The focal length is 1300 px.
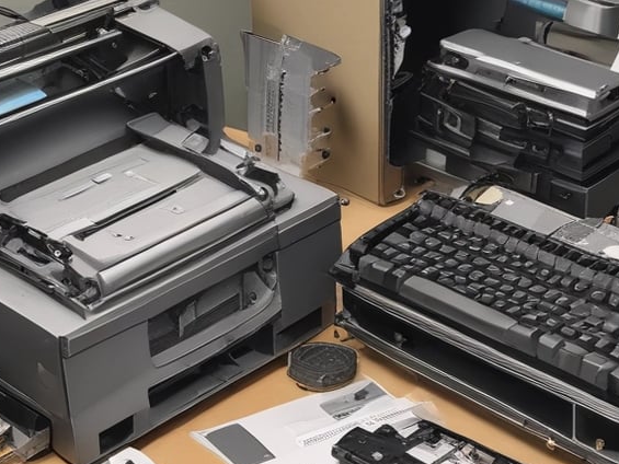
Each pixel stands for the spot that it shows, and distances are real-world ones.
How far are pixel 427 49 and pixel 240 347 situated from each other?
0.70m

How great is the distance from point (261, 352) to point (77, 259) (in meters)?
0.33

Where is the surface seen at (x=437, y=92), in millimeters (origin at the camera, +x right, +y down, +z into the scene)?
(198, -216, 2014)

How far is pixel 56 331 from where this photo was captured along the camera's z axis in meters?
1.46

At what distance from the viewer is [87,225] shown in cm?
158

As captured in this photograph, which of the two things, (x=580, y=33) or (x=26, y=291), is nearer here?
(x=26, y=291)

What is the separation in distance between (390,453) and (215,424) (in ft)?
0.85

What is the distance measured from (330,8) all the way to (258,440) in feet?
2.34

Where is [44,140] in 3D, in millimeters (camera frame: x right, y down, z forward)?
(-350, -121, 1721)

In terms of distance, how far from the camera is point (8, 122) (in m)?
1.60

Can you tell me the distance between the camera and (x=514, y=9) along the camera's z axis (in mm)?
2056

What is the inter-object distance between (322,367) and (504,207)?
347mm

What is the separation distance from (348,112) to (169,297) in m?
0.60

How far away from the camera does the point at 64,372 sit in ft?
4.82

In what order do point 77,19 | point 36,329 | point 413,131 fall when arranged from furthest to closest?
point 413,131 → point 77,19 → point 36,329

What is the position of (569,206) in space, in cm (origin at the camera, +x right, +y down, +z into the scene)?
(38, -4, 189)

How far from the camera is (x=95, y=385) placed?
1.51m

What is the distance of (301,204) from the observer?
1.73 meters

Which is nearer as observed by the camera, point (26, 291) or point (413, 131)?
point (26, 291)

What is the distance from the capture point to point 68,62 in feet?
5.76

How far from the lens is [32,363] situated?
151 cm

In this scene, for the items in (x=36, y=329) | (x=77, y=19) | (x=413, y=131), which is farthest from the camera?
(x=413, y=131)

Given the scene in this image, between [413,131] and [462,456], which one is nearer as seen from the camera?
[462,456]
